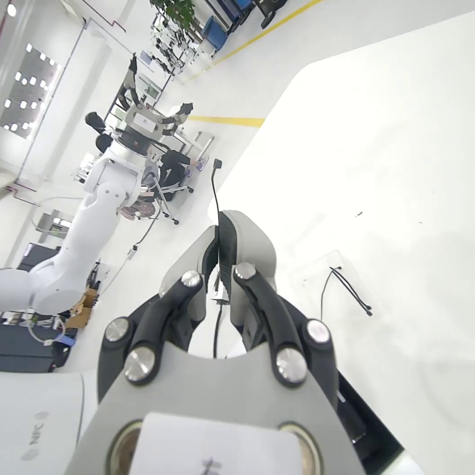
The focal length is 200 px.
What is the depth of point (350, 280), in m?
0.31
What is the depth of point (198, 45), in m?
4.79
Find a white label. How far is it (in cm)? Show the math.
Pixel: (172, 444)
Edge pixels: (137, 443), (298, 443)
Size in the image = 298 − 137 = 161 px
Actual size ≈ 3.6 cm
Depth = focal length × actual size / size in the image = 200 × 3.6 / 161 = 4.5 cm
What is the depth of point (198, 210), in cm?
227.4
